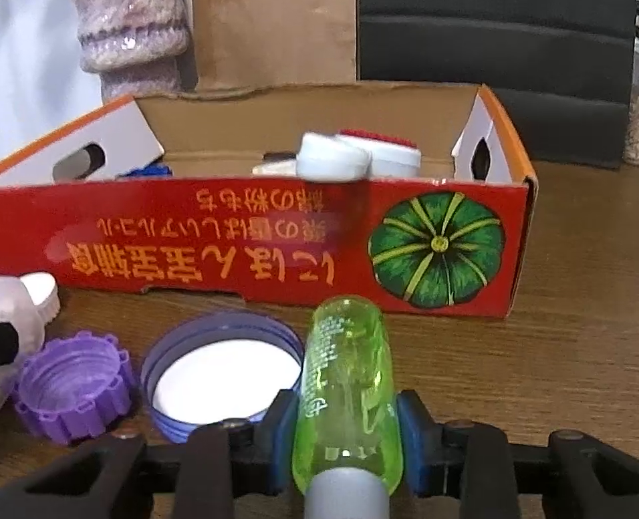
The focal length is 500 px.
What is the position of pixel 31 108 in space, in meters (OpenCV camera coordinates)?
(-0.483, -0.255, 0.702)

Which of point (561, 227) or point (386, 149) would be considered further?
point (561, 227)

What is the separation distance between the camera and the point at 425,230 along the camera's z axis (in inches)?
8.09

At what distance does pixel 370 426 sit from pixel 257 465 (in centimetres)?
3.5

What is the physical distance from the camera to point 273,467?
0.092 m

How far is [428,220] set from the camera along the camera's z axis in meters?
0.203

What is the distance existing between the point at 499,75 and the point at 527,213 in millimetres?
261

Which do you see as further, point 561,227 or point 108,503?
point 561,227

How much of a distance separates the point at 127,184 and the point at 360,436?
0.551 ft

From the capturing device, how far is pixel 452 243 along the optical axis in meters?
0.206

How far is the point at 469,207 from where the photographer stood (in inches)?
7.69

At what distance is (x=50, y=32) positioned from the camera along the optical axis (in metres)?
0.624

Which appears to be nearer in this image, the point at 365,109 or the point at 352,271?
the point at 352,271

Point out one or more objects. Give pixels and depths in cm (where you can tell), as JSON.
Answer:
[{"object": "purple toothed cap", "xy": [76, 390], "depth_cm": 17.8}, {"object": "clear green bottle", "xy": [346, 390]}, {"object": "blue-rimmed white lid", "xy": [222, 372], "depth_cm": 20.0}, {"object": "box", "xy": [246, 242], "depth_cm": 22.8}]

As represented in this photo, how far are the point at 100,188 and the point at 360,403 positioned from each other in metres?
0.173

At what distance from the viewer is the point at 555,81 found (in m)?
0.386

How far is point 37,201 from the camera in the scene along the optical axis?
0.241m

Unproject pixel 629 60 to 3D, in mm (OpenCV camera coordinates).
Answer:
(269, -181, 351)
